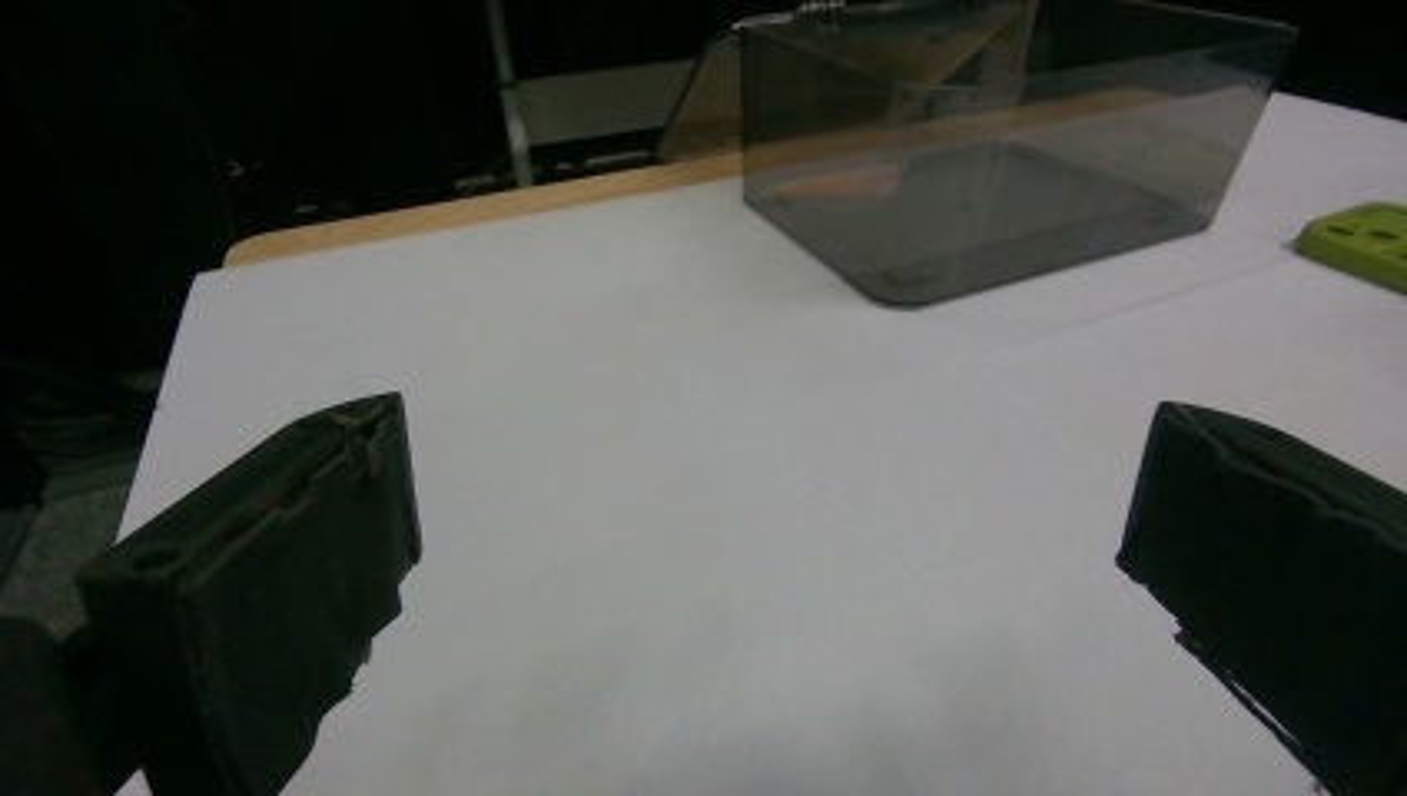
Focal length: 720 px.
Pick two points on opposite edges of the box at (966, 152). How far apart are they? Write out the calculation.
Actual span ≈ 25.1 cm
Opposite edges: (744, 152), (1239, 152)
Span in pixels = 1239 − 744 = 495 px
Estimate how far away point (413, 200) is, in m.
1.594
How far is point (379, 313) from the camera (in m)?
0.339
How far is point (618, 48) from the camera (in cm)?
161.0
